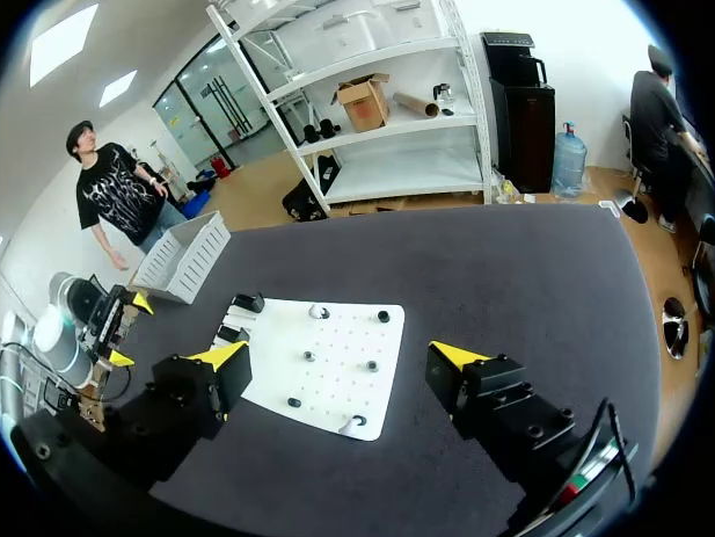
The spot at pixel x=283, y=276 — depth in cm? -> 41 centimetres.
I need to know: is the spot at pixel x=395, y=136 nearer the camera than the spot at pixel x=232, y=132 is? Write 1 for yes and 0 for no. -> 1
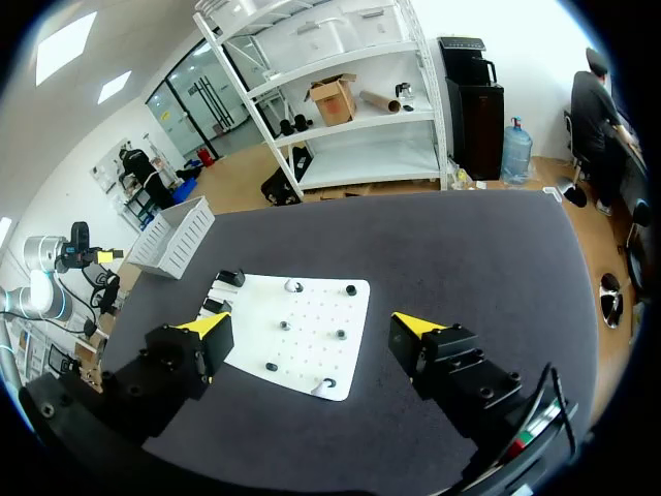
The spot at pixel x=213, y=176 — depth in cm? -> 330 centimetres.
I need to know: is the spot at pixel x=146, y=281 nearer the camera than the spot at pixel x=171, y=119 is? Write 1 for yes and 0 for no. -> 1
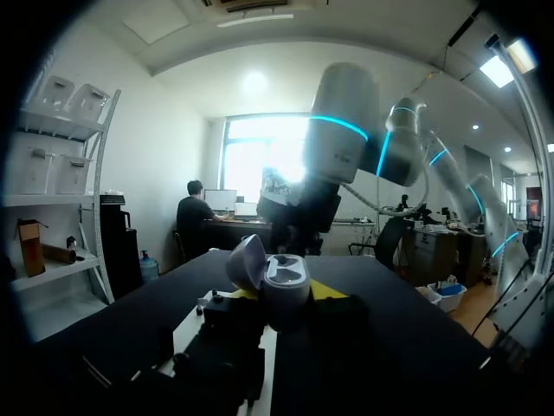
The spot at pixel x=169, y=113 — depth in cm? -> 178 centimetres.
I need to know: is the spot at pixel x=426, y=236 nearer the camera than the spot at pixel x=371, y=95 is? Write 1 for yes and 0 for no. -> 0
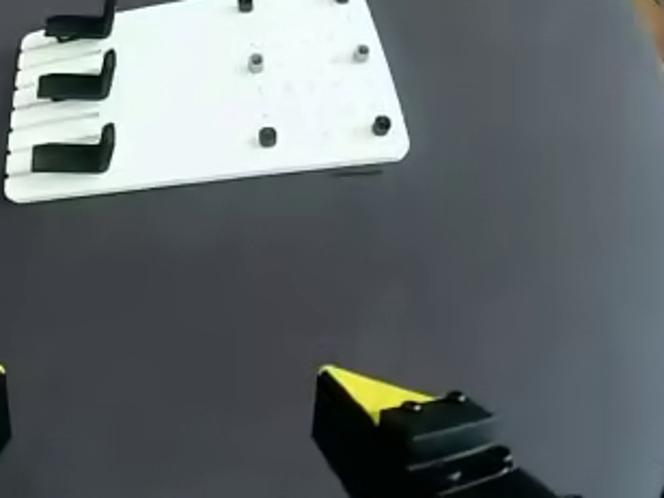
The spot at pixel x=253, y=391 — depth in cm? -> 28 centimetres.
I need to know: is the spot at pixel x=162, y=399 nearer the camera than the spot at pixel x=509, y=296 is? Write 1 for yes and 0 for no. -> 1
